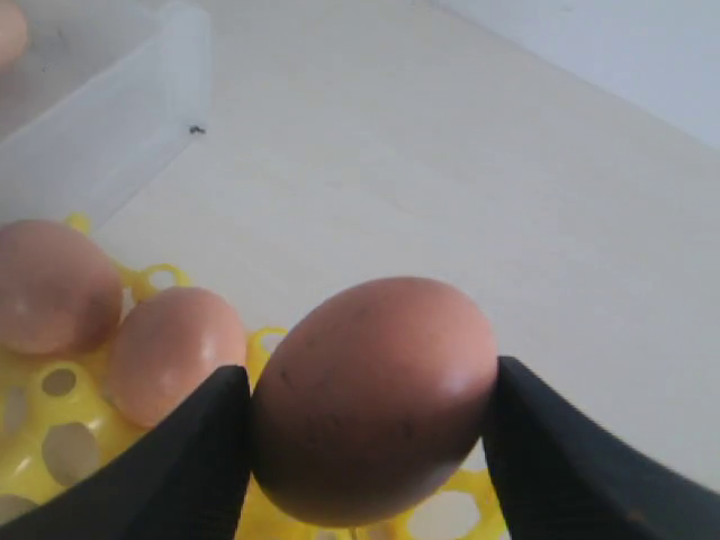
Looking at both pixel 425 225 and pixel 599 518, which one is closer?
pixel 599 518

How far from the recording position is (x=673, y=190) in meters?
0.369

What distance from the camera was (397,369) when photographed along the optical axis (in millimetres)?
93

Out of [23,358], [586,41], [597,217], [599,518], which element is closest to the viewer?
[599,518]

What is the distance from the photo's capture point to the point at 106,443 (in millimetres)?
176

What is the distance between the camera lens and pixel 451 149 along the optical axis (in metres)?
0.342

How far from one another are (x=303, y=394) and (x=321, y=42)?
31.7 centimetres

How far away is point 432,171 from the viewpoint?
32.8cm

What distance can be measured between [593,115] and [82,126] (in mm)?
327

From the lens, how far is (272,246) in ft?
0.895

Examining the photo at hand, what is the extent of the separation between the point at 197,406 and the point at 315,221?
0.645ft

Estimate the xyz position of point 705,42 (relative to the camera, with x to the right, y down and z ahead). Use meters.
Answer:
(0.219, -0.130, 0.351)

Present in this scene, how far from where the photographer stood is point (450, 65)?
38.8 cm

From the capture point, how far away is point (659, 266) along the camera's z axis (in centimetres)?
32.8

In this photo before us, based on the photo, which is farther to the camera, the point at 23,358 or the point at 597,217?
the point at 597,217

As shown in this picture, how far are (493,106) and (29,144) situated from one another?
276 millimetres

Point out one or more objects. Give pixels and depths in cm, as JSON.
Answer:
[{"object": "brown egg", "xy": [371, 398], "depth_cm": 9.1}]

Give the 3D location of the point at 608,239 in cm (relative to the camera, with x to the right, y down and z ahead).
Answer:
(14.8, -0.5, 33.1)
